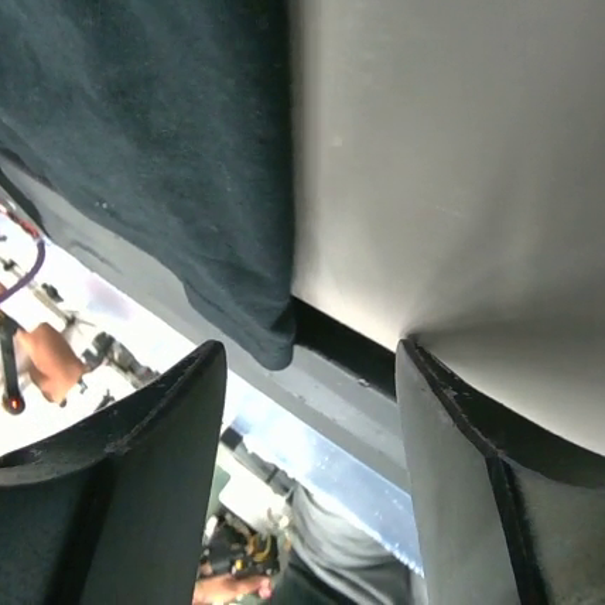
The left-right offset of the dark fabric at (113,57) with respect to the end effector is 3.7 centimeters left.
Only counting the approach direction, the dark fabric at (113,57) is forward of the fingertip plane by 2.1 centimeters.
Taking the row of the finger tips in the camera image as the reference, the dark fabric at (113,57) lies above it.
